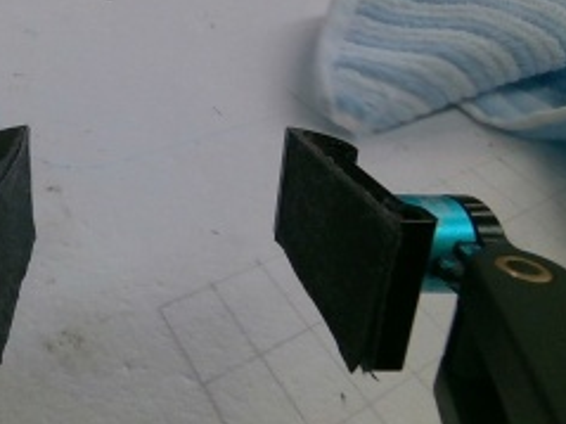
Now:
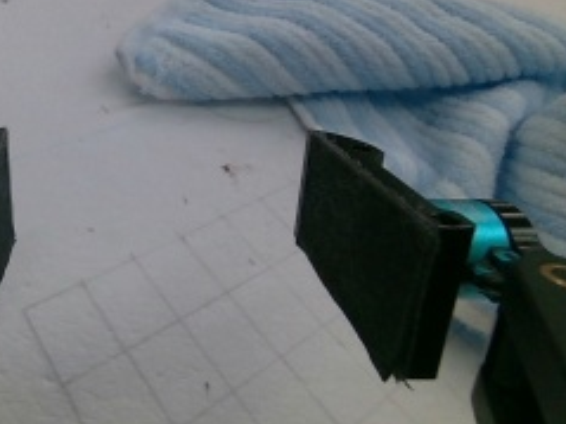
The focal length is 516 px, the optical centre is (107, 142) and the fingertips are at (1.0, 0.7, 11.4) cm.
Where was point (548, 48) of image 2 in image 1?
out of view
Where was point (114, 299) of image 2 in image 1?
[244, 303]
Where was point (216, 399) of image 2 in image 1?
[353, 410]
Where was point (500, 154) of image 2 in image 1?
out of view
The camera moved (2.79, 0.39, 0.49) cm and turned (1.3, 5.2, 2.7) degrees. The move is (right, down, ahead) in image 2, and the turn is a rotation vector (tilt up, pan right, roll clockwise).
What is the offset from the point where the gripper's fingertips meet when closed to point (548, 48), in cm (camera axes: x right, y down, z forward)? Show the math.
Match in image 1: out of view, so can't triangulate
Depth: about 22.4 cm
Right of the camera: about 19.4 cm
Down from the camera: about -4.1 cm
From the fingertips = (right, down, depth) - fingertips = (19.4, -4.1, 22.4) - (1.0, 0.7, 11.4) = (18.4, -4.8, 11.0) cm
Is that point where the fingertips would close? no
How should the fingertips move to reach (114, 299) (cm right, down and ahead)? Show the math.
Match in image 1: (244, 303)
Lens distortion: small
Corrected for the turn = (244, 303) rotated by (-1.3, -5.2, -2.7) degrees = (203, 307)
Parallax in x = 203 - 114 = 89 px
Pixels from centre = 203 - 107 = 96 px
Depth = (focal length * move right - pixels from centre * move ahead) / parallax = (516 * 2.79 - 96 * 0.49) / 89 = (1439.64 - 47.04) / 89 = 1392.6 / 89 = 15.6 cm
Right of the camera = (x - centre x) * depth / focal length = (114 - 107) * 15.6 / 516 = 0.2 cm
Down from the camera = (y - centre y) * depth / focal length = (299 - 142) * 15.6 / 516 = 4.7 cm
From the fingertips = (right, down, depth) - fingertips = (0.2, 4.7, 15.6) - (1.0, 0.7, 11.4) = (-0.8, 4.0, 4.2) cm
Is that point where the fingertips would close? no
